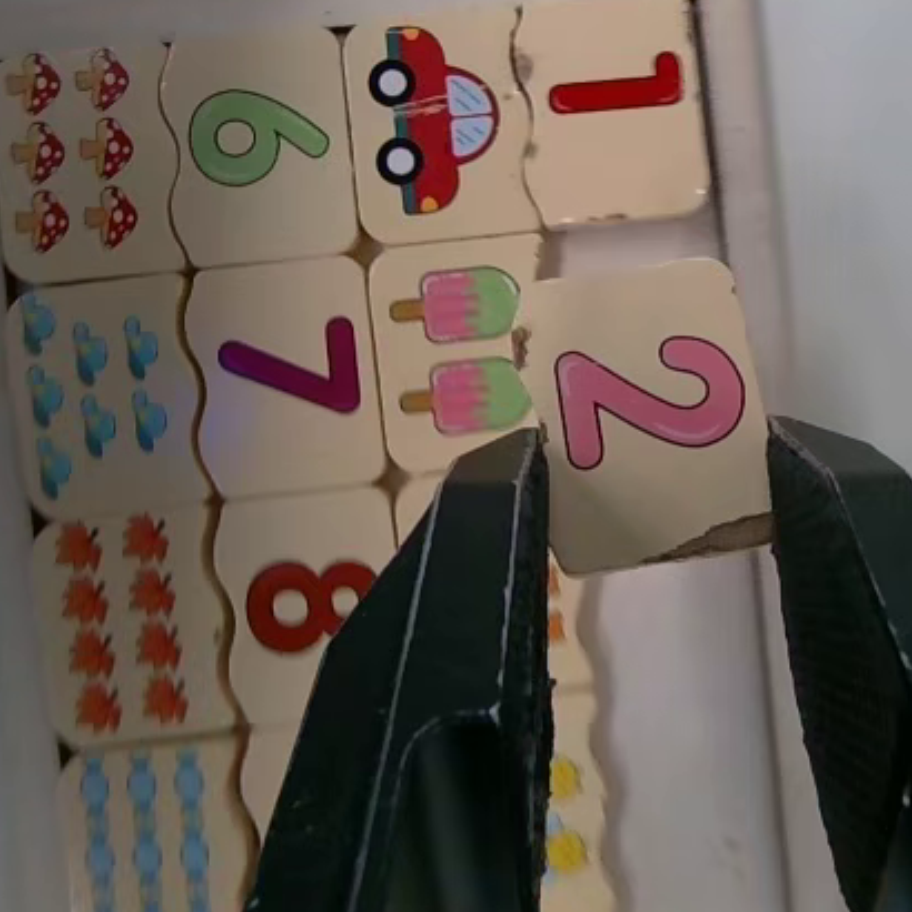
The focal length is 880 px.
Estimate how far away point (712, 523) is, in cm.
9.8
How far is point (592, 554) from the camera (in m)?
0.098
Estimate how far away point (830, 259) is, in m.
0.144
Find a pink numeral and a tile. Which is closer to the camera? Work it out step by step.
Pink numeral: pixel (590, 390), depth ≈ 10.1 cm
Tile: pixel (252, 103), depth ≈ 13.6 cm
Depths: 10.1 < 13.6
Closer: pink numeral
